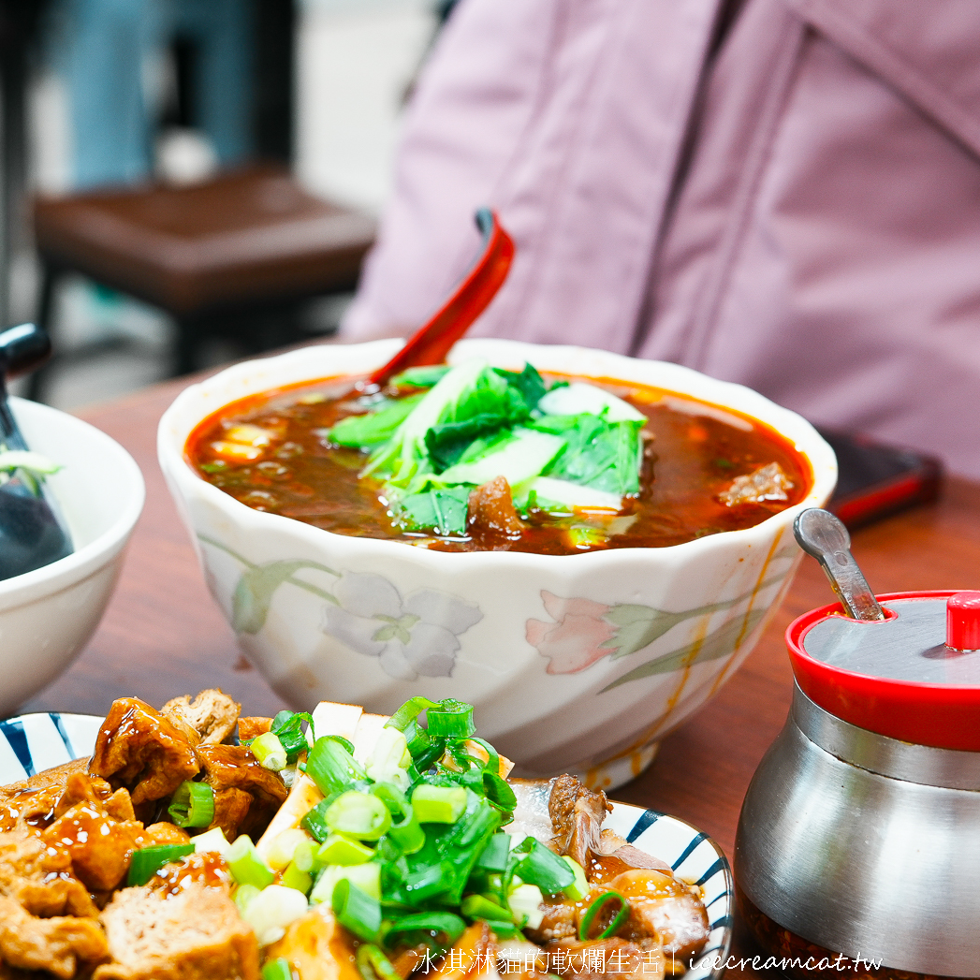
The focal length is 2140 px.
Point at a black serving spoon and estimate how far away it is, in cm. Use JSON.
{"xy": [11, 504], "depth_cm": 68.4}
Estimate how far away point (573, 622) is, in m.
0.601
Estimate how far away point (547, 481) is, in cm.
66.2
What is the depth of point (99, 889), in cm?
55.6
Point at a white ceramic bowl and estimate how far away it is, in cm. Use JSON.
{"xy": [493, 608], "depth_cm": 60.1}
